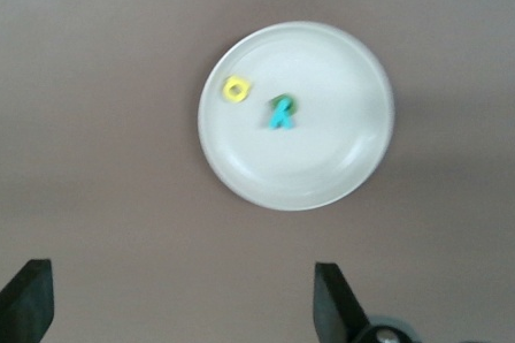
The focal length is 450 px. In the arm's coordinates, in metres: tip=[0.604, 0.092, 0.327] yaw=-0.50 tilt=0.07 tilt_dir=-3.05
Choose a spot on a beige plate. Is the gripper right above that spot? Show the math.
Beige plate: pixel (335, 136)
Spot straight below the gripper: (221, 119)
Offset right in the image ≈ 0.122 m
Offset up in the image ≈ -0.020 m
Image right, in the arm's axes = (cos(yaw), sin(yaw)) = (cos(-0.50), sin(-0.50)) = (0.878, -0.479)
Image up, in the arm's axes = (-sin(yaw), cos(yaw)) = (0.479, 0.878)
Move = offset right × image right + offset up × image up = 0.122 × (0.878, -0.479) + (-0.020) × (0.479, 0.878) = (0.098, -0.076) m
New position = tip + move = (0.604, 0.092) + (0.098, -0.076) = (0.702, 0.016) m
Length of the move = √(0.098² + (-0.076)²) = 0.124 m
Lined up (within 0.02 m)? 0.124 ≥ 0.02, so no
